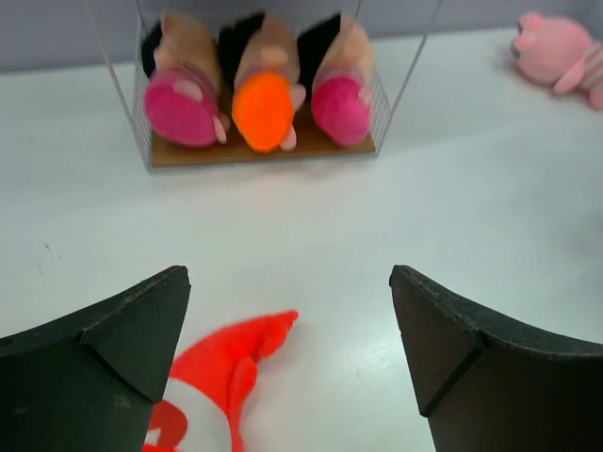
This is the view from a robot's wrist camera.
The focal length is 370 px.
fingertips to the pink toy at pixel 185,85 (cm):
30.3
gripper tip distance to the pink plush at pixel 340,108 (cm):
29.5
